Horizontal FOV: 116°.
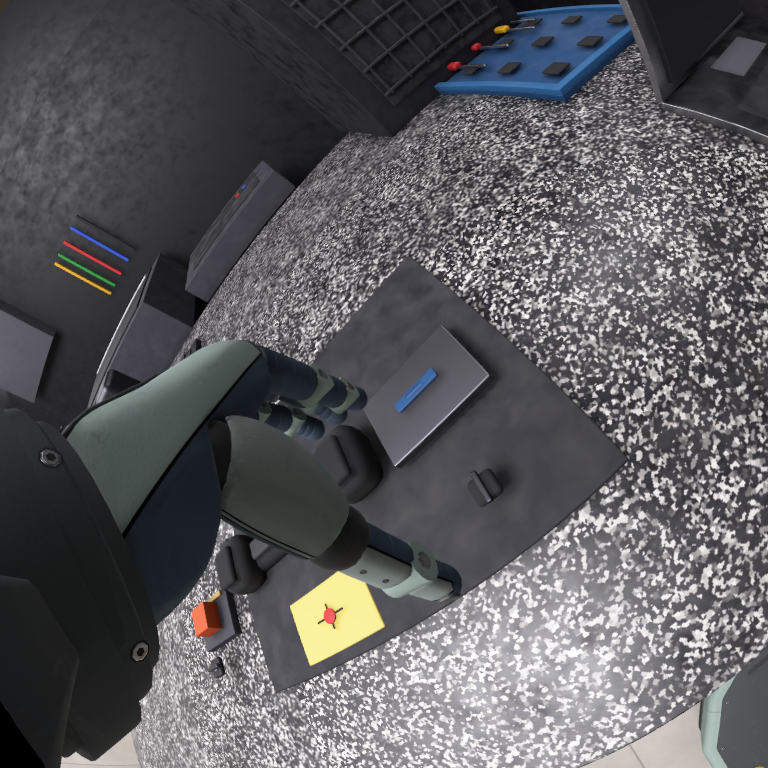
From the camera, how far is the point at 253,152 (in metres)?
1.423

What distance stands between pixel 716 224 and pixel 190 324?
1458mm

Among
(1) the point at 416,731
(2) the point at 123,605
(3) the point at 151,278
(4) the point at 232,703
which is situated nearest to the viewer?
(2) the point at 123,605

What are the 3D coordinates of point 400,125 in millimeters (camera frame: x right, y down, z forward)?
(41, -644, 796)

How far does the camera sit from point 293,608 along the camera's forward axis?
0.434m

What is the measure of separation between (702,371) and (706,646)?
22.7 cm

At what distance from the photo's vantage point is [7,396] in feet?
4.854

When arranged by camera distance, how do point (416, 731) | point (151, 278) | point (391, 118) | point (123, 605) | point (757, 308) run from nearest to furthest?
point (123, 605) < point (757, 308) < point (416, 731) < point (391, 118) < point (151, 278)

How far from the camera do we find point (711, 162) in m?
0.276

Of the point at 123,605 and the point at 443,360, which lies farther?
the point at 443,360

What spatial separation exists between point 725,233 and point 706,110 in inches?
8.67

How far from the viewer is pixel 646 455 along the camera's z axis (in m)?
0.260

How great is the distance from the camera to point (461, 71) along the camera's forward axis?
727 mm

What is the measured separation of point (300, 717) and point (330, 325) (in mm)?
609

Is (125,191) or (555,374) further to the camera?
(125,191)

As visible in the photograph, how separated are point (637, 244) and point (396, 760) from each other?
611 mm

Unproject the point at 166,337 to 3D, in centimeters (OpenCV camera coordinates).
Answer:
(-80.0, -17.1, 123.5)

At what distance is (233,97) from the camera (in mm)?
1222

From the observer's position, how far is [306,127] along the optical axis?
4.722 feet

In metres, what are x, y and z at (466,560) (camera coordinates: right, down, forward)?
(0.077, 0.165, 0.325)

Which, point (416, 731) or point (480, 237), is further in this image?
point (480, 237)

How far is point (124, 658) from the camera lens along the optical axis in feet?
0.111

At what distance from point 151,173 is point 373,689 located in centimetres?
188.3
